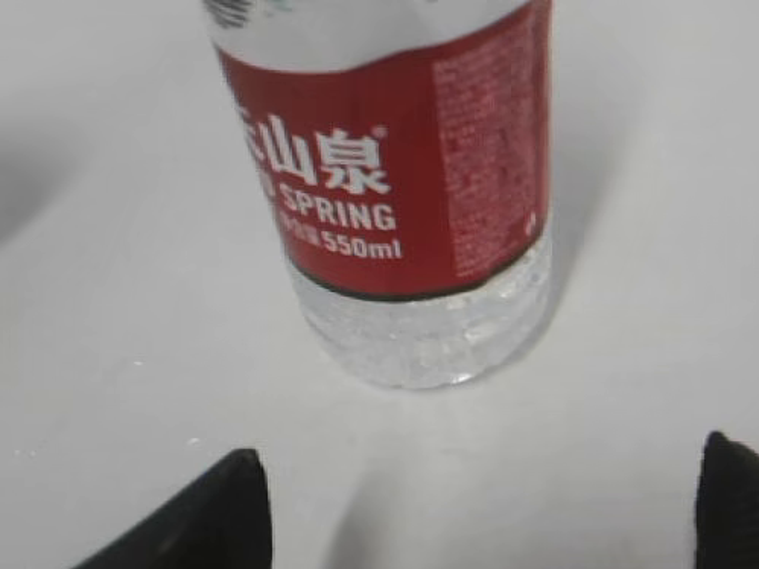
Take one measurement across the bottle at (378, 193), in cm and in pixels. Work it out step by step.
Physical span ~ 5.8 cm
Edges: (266, 193), (548, 193)
Apparent span = 548 - 266 = 282 px
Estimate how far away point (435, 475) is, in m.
0.167
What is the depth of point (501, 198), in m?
0.145
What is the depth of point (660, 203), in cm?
22.3
